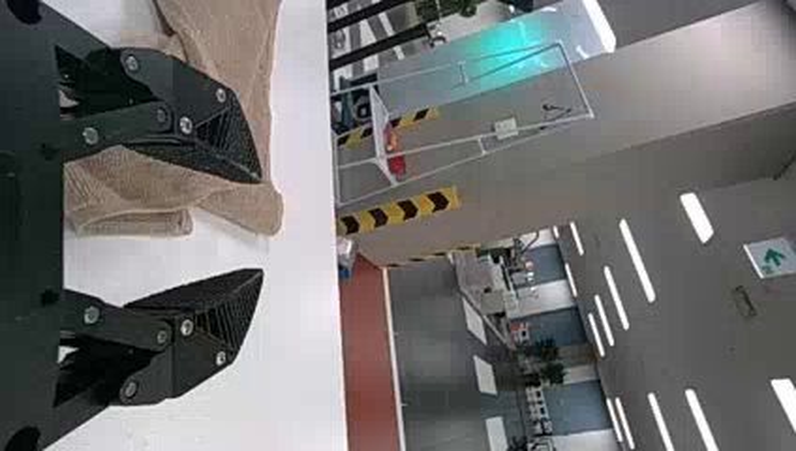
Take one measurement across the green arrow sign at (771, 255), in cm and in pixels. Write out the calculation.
Physical size ≈ 21.7 cm
Edges: (768, 239), (775, 274)
Size in the image = sqrt((775 - 768)^2 + (274 - 239)^2) = 36 px
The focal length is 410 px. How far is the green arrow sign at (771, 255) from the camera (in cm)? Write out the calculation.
Distance = focal length * physical size / size in the image = 410 * 21.7 / 36 = 247.1 cm
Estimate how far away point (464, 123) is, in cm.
250.4
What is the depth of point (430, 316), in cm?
451.6
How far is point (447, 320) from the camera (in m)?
5.37
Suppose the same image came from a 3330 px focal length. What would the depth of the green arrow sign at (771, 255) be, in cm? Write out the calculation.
Distance = focal length * physical size / size in the image = 3330 * 21.7 / 36 = 2007.2 cm
